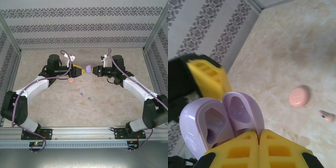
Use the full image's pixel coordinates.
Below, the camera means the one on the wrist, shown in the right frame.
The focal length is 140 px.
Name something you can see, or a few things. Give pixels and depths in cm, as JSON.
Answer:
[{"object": "purple case", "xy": [211, 122], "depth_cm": 9.4}]

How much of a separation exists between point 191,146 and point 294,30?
463 mm

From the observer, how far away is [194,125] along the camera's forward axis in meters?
0.082

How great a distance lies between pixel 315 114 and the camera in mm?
289

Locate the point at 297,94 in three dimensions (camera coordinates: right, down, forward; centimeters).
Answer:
(10.7, 2.5, 32.3)

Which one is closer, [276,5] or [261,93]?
[261,93]

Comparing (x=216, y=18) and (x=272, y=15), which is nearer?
(x=272, y=15)

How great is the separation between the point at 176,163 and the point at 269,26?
0.619m

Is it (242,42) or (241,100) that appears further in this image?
(242,42)

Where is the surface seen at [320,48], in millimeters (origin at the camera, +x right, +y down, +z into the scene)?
(178, -94, 350)

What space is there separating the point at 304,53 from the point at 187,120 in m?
0.369

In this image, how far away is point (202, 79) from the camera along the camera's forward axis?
0.148m

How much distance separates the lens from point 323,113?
0.912 feet

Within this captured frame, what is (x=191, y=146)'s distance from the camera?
9.0 centimetres

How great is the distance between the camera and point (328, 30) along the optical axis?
35.1 cm

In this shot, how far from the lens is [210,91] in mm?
148

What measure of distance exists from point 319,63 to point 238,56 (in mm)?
444

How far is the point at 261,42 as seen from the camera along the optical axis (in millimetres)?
590
